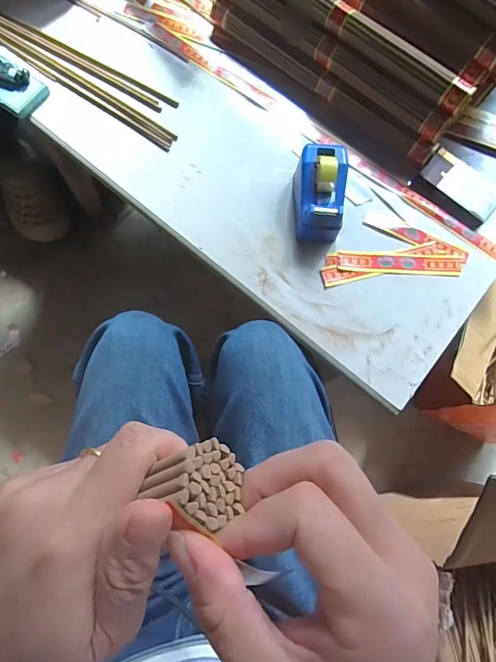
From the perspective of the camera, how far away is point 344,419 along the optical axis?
34.14 inches

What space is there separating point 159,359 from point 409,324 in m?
0.29

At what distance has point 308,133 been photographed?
50.4cm

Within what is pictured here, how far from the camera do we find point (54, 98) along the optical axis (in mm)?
492

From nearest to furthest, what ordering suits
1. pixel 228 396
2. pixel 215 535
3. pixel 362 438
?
pixel 215 535 < pixel 228 396 < pixel 362 438

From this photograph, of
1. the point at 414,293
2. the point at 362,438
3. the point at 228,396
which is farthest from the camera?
the point at 362,438

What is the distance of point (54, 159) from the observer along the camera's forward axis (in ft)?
2.74

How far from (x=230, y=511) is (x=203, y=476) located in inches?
0.63

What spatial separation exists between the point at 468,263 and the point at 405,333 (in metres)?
0.12

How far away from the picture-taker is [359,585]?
0.11m

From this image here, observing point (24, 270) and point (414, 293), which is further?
point (24, 270)

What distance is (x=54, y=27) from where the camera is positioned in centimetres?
52.4

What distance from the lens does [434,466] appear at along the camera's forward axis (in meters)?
0.84

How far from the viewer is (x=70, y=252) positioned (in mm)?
883

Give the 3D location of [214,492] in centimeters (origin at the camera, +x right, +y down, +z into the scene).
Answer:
(-1.2, 5.7, 13.4)

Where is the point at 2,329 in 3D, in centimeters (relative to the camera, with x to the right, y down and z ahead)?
(-54.3, -0.2, 83.5)

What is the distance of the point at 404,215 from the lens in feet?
1.60

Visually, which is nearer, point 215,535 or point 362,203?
point 215,535

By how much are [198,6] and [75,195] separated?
0.47 metres

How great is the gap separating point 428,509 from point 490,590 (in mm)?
123

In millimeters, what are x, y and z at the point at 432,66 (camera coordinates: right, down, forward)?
(212, -302, 450)

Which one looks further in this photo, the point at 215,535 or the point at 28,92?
the point at 28,92

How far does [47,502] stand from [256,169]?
0.45m
